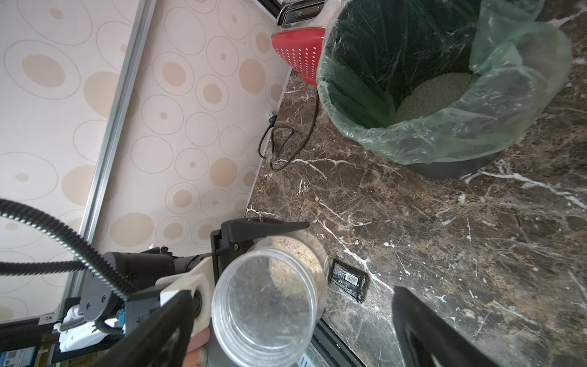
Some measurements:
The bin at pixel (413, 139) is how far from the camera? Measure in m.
The distance between the lens and the bin at pixel (413, 139) is 0.177 meters.
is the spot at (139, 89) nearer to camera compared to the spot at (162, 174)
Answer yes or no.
Yes
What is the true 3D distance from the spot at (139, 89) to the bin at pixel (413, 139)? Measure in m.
In the real scene, the spot at (139, 89) and the bin at pixel (413, 139) are separated by 0.655 meters, point to point.
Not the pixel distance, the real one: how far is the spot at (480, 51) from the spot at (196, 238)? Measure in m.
Taking depth into account, the spot at (480, 51) and the spot at (196, 238) are 0.830 meters apart.
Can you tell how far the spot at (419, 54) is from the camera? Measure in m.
Measured from the camera, the spot at (419, 54) is 0.330 meters away.
